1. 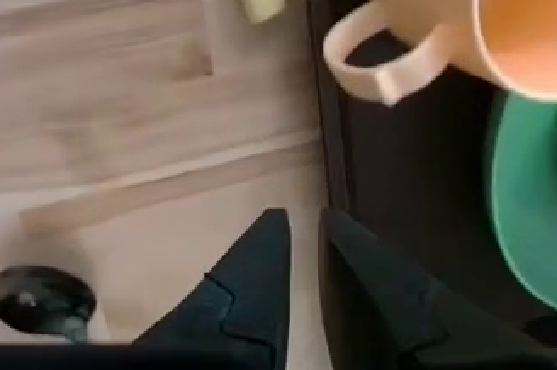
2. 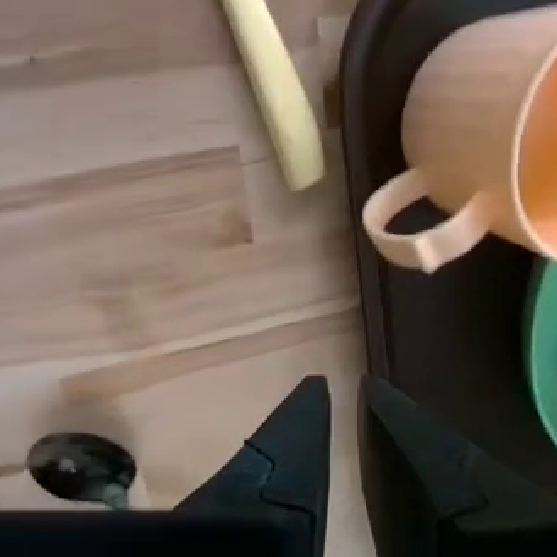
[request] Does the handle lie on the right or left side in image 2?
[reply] right
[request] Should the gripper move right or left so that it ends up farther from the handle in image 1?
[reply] left
